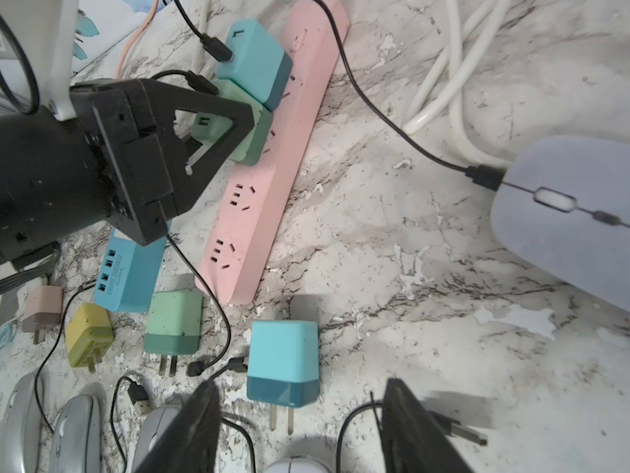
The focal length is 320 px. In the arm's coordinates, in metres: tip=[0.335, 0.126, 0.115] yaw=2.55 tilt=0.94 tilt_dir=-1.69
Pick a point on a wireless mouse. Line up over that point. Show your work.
Wireless mouse: pixel (627, 239)
Going straight down, the gripper lands at: (394, 373)
Error right in the image ≈ 0.103 m
Error up in the image ≈ 0.053 m
Image right, in the arm's axes = (cos(yaw), sin(yaw)) = (cos(2.55), sin(2.55)) = (-0.830, 0.558)
Image up, in the arm's axes = (-sin(yaw), cos(yaw)) = (-0.558, -0.830)
Move = error right × image right + error up × image up = 0.103 × (-0.830, 0.558) + 0.053 × (-0.558, -0.830) = (-0.115, 0.013) m
Goal = tip + move = (0.335, 0.126) + (-0.115, 0.013) = (0.220, 0.139) m
Length of the move = √((-0.115)² + 0.013²) = 0.116 m
Lined up to begin with (within 0.02 m)? 0.116 ≥ 0.02, so no
